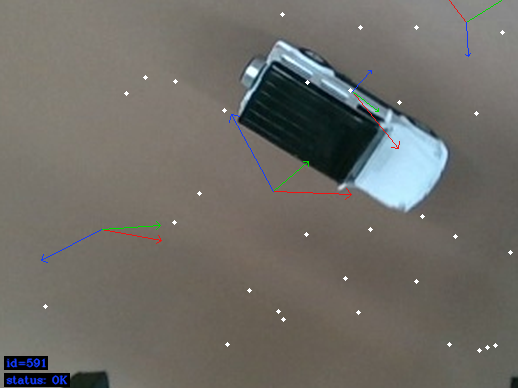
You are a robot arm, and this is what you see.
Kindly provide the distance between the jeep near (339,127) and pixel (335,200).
About 3.5 in

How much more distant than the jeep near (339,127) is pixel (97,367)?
About 6.3 in

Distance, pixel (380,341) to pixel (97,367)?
About 8.3 in

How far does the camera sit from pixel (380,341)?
About 18.6 in

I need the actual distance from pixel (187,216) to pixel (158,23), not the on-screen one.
About 5.1 in

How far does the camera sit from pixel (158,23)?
About 17.2 in

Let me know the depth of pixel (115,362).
About 20.7 in

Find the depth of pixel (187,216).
About 18.7 in

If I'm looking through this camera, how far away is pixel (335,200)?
About 17.6 in

